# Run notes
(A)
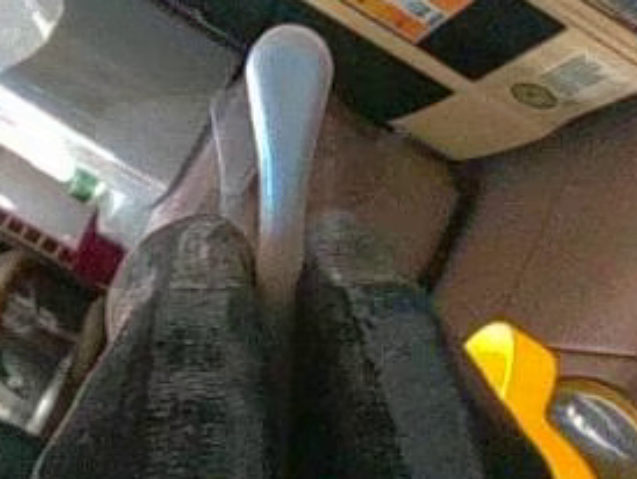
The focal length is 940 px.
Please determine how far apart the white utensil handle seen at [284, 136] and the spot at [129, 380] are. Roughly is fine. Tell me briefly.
roughly 3 centimeters
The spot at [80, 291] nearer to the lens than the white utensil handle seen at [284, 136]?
no
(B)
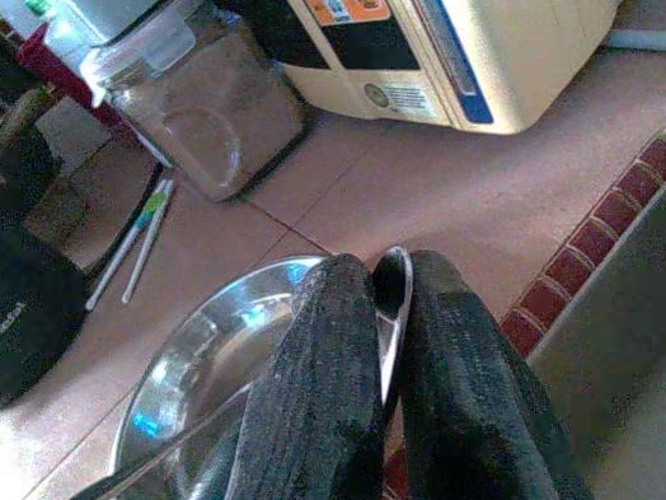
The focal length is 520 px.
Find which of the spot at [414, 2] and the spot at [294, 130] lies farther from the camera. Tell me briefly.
The spot at [294, 130], I'd say.
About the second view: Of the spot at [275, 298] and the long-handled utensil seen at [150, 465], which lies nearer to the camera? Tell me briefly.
The long-handled utensil seen at [150, 465] is closer.
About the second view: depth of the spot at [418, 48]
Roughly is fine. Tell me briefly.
26 centimeters.
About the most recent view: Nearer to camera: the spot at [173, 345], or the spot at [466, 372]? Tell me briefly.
It's the spot at [466, 372].
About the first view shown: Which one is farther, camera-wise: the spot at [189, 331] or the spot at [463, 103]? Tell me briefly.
The spot at [463, 103] is the more distant one.
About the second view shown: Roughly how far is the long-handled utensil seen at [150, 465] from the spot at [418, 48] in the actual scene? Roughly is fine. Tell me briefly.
Around 25 centimeters, point to point.
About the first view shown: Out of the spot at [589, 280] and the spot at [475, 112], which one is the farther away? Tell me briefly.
The farther one is the spot at [475, 112].
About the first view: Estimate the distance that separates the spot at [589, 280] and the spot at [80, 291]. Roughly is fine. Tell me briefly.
Roughly 52 centimeters.
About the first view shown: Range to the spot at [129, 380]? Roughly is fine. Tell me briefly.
Its depth is about 7 centimeters.
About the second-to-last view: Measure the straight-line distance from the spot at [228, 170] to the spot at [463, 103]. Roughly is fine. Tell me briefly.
I get 12 centimeters.
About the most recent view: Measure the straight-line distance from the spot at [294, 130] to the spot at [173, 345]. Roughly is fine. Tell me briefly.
Best guess: 21 centimeters.
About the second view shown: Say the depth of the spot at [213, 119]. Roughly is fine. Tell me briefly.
38 centimeters, roughly.
